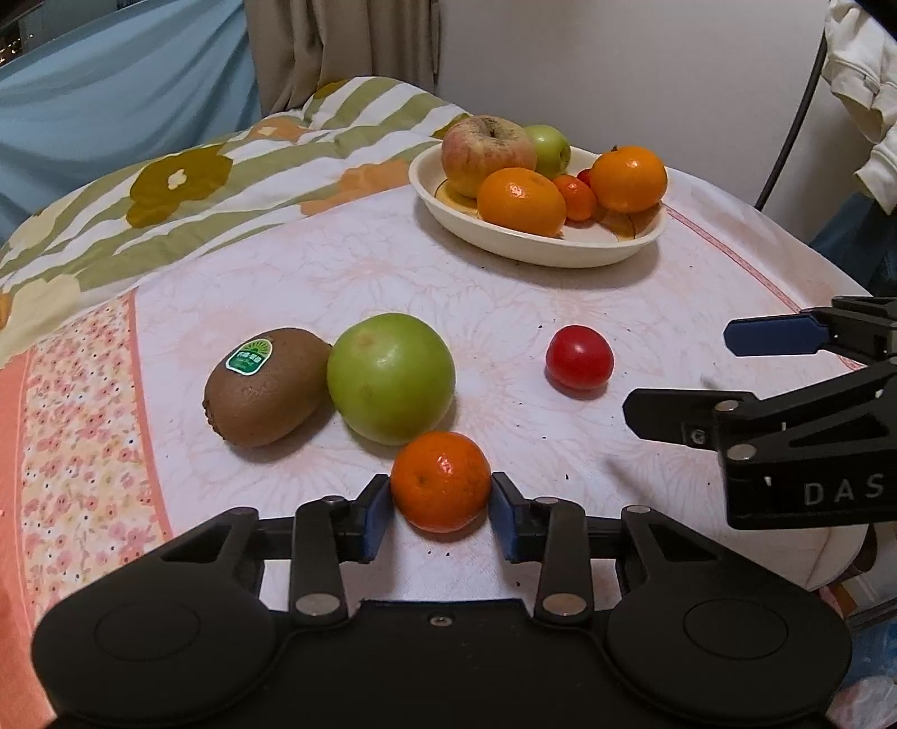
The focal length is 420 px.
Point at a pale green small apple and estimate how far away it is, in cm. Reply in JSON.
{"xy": [391, 368], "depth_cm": 15.4}
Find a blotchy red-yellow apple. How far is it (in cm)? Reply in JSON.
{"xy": [477, 145], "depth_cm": 26.0}
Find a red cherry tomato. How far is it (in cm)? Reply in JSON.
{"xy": [577, 358], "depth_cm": 18.9}
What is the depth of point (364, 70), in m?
1.030
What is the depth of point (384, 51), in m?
1.065
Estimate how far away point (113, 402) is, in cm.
18.8
